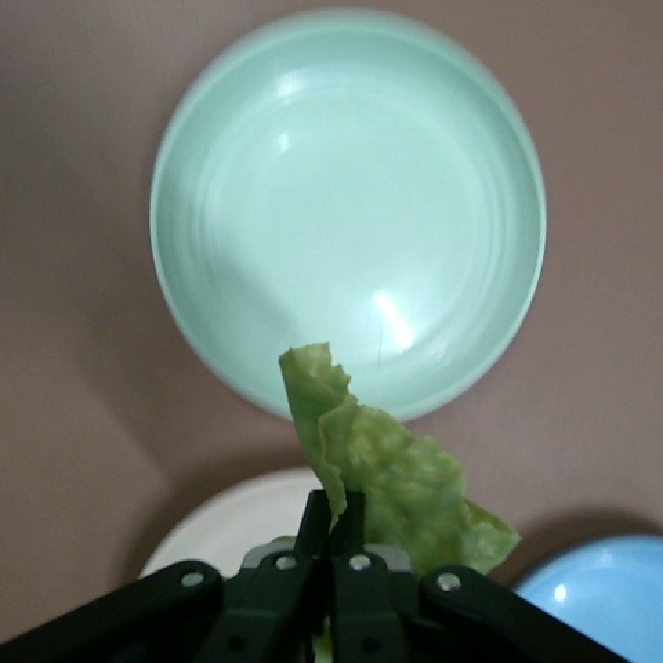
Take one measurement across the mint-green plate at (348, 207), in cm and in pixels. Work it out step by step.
True size ≈ 19.9 cm
Edges: (149, 212), (546, 217)
Apparent size = √((546 - 149)² + (217 - 212)²) = 397 px
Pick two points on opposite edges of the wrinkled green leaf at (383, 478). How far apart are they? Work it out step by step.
True size ≈ 7.4 cm
Edges: (286, 391), (487, 572)
Apparent size = √((487 - 286)² + (572 - 391)²) = 270 px
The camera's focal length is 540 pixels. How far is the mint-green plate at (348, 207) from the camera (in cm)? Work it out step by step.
Distance from the camera = focal length × true size / apparent size = 540 × 19.9 / 397 = 27.1 cm
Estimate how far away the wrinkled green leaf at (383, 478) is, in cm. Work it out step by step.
Distance from the camera = focal length × true size / apparent size = 540 × 7.4 / 270 = 14.8 cm
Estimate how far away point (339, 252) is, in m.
0.285
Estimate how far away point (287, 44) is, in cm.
25.1
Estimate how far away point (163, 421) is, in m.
0.288
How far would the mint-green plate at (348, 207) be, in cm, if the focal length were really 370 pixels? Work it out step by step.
Distance from the camera = focal length × true size / apparent size = 370 × 19.9 / 397 = 18.5 cm
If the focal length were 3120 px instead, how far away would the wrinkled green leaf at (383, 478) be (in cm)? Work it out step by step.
Distance from the camera = focal length × true size / apparent size = 3120 × 7.4 / 270 = 85.5 cm
